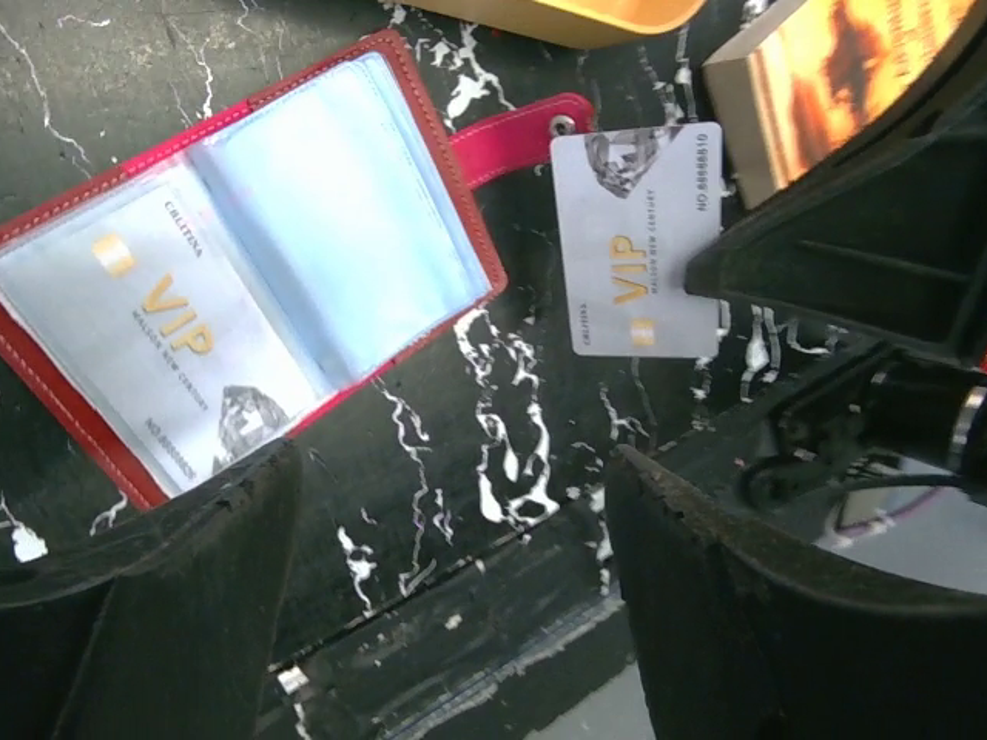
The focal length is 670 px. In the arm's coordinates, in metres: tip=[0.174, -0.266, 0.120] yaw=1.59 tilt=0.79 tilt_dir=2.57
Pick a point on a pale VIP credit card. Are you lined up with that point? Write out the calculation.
Pale VIP credit card: at (639, 178)
Spot straight below the gripper: (313, 365)
Offset right in the image: about 0.095 m
Offset up in the image: about 0.064 m
Image right, in the arm's axes = (cos(yaw), sin(yaw)) = (cos(1.59), sin(1.59)) = (-0.019, 1.000)
Image up, in the arm's axes = (-sin(yaw), cos(yaw)) = (-1.000, -0.019)
Move = offset right * image right + offset up * image up = 0.095 * (-0.019, 1.000) + 0.064 * (-1.000, -0.019) = (-0.066, 0.094) m
New position = tip + move = (0.174, -0.266) + (-0.066, 0.094) = (0.108, -0.172) m
Distance to move = sqrt((-0.066)^2 + 0.094^2) = 0.115 m
Lined up (within 0.02 m)? 0.115 >= 0.02, so no
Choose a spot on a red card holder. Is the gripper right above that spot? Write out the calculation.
Red card holder: at (508, 145)
Spot straight below the gripper: (313, 365)
Offset right in the image: about 0.078 m
Offset up in the image: about 0.077 m
Image right, in the arm's axes = (cos(yaw), sin(yaw)) = (cos(1.59), sin(1.59)) = (-0.019, 1.000)
Image up, in the arm's axes = (-sin(yaw), cos(yaw)) = (-1.000, -0.019)
Move = offset right * image right + offset up * image up = 0.078 * (-0.019, 1.000) + 0.077 * (-1.000, -0.019) = (-0.078, 0.077) m
New position = tip + move = (0.174, -0.266) + (-0.078, 0.077) = (0.096, -0.189) m
Distance to move = sqrt((-0.078)^2 + 0.077^2) = 0.110 m
Lined up (within 0.02 m)? 0.110 >= 0.02, so no
